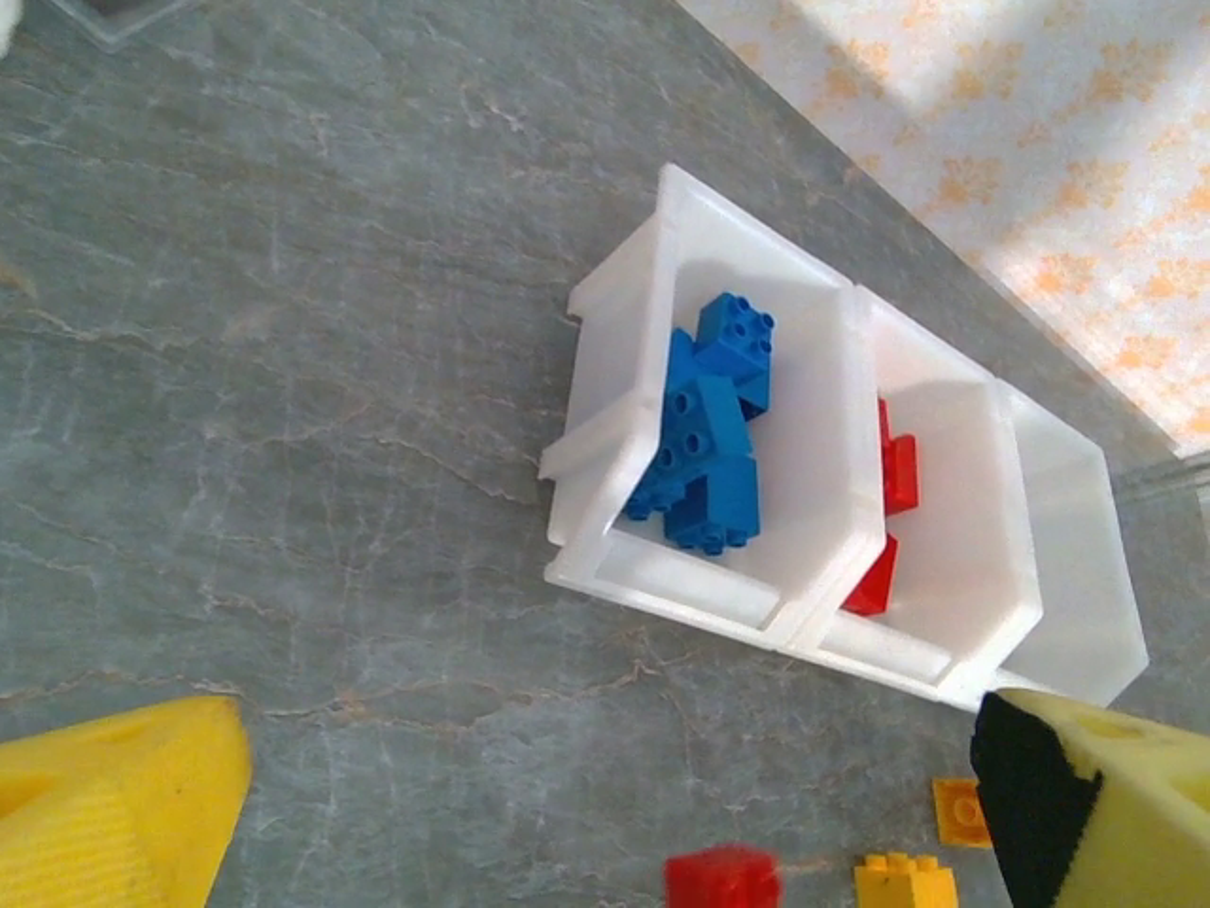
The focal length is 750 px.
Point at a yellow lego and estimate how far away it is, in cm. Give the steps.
Pixel: (893, 880)
Opposite edges: (855, 880), (953, 880)
Size in pixels = 953 - 855 = 98 px
True size ≈ 4.4 cm
Depth = focal length × true size / size in pixels = 750 × 4.4 / 98 = 33.7 cm
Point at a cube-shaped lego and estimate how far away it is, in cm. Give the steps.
Pixel: (732, 345)
Opposite edges: (698, 334), (771, 343)
Size in pixels = √((771 - 698)² + (343 - 334)²) = 74 px
True size ≈ 3.5 cm
Depth = focal length × true size / size in pixels = 750 × 3.5 / 74 = 35.5 cm
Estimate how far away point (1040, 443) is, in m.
0.454
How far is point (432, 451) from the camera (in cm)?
30.2
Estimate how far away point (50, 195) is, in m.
0.253
